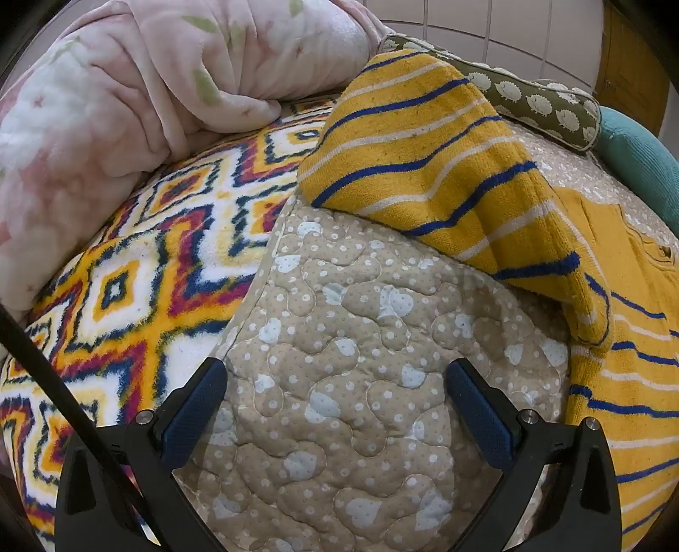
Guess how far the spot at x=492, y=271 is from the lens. 12.4 centimeters
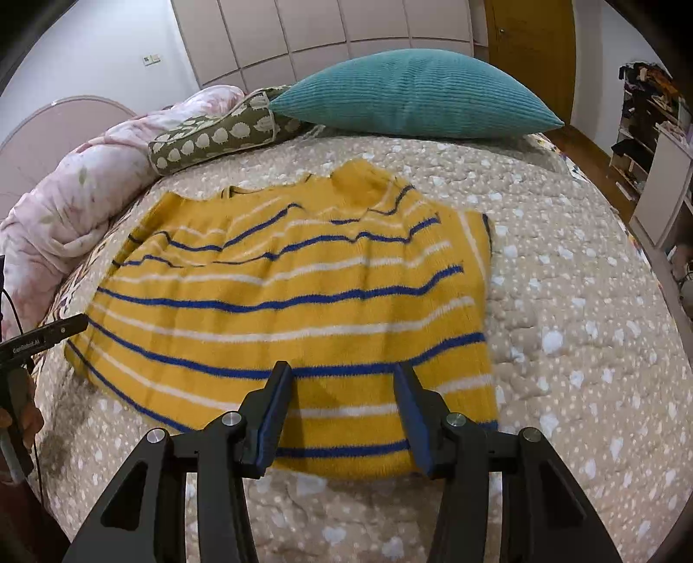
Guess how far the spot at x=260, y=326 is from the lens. 14.7 centimeters
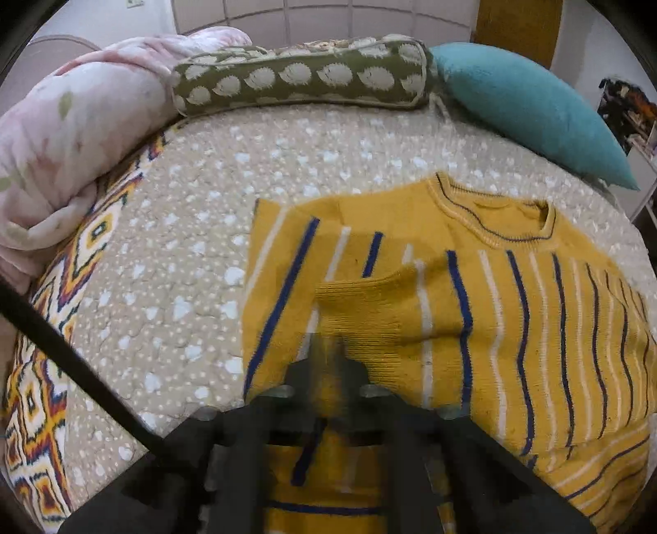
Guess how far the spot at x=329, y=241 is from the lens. 15.3 centimeters
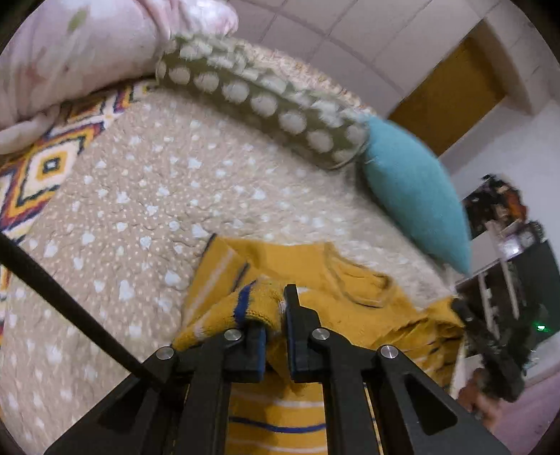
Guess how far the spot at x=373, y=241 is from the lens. 35.8 centimeters
